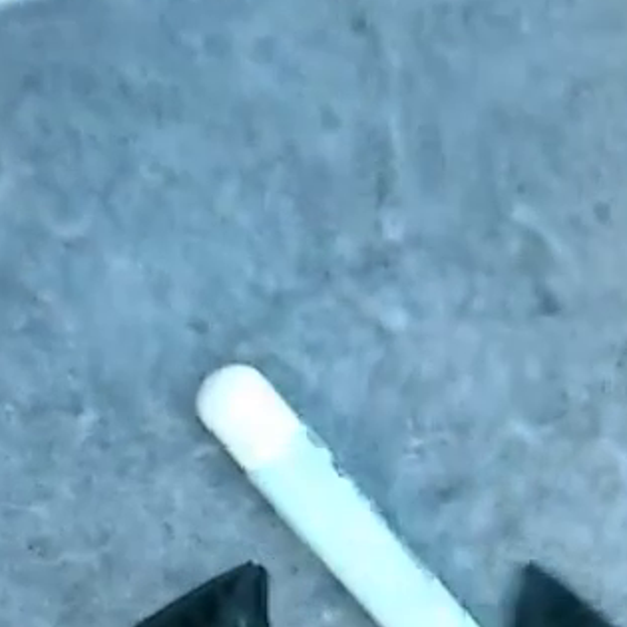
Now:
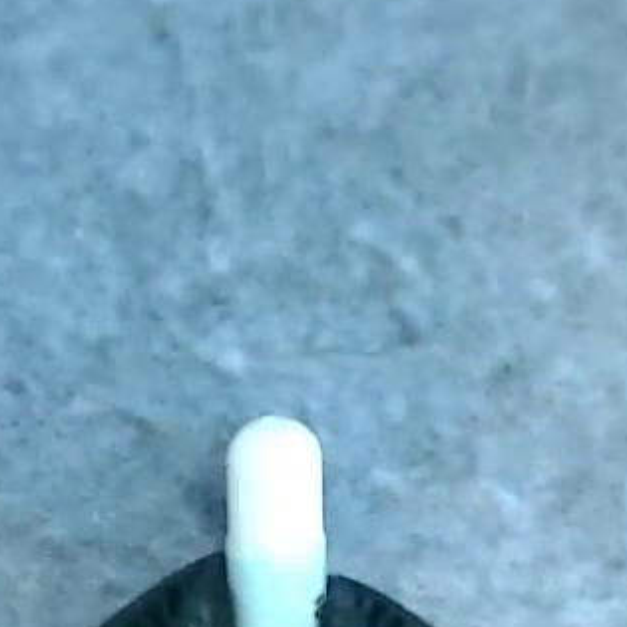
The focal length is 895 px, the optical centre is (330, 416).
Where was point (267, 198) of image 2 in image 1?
[441, 176]
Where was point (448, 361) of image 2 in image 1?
[583, 335]
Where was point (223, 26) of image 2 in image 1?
[416, 21]
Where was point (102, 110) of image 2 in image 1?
[302, 88]
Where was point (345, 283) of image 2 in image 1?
[500, 258]
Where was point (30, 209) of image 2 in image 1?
[226, 173]
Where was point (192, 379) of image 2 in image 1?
[349, 336]
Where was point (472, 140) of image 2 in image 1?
out of view
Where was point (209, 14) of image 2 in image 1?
[409, 9]
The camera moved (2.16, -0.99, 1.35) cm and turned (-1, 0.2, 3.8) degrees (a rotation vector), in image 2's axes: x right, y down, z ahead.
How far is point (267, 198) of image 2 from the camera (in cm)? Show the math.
In image 1: (441, 176)
Lens distortion: small
With the camera's turn undone = (441, 176) rotated by (1, -0.2, -3.8) degrees = (422, 153)
Disparity in x = 422 - 267 = 155 px
Pixels from centre = 422 - 330 = 92 px
Depth = (focal length * move right - pixels from centre * move ahead) / disparity = (895 * 2.16 - 92 * 1.35) / 155 = (1933.2 - 124.2) / 155 = 1809 / 155 = 11.7 cm
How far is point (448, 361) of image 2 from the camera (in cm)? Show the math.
In image 1: (583, 335)
Lens distortion: small
With the camera's turn undone = (583, 335) rotated by (1, -0.2, -3.8) degrees = (574, 303)
Disparity in x = 574 - 448 = 126 px
Pixels from centre = 574 - 330 = 244 px
Depth = (focal length * move right - pixels from centre * move ahead) / disparity = (895 * 2.16 - 244 * 1.35) / 126 = (1933.2 - 329.4) / 126 = 1603.8 / 126 = 12.7 cm
